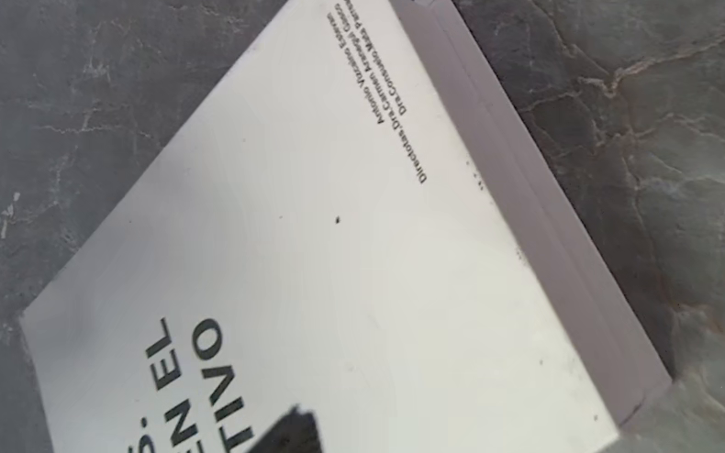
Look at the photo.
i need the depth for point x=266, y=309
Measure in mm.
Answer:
227
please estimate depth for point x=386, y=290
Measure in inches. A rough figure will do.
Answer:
7
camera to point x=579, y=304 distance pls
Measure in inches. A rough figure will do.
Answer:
7
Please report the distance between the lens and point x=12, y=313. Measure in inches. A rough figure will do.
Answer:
17
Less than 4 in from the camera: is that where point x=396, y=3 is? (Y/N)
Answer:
N.
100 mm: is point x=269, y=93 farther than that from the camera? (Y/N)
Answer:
Y.
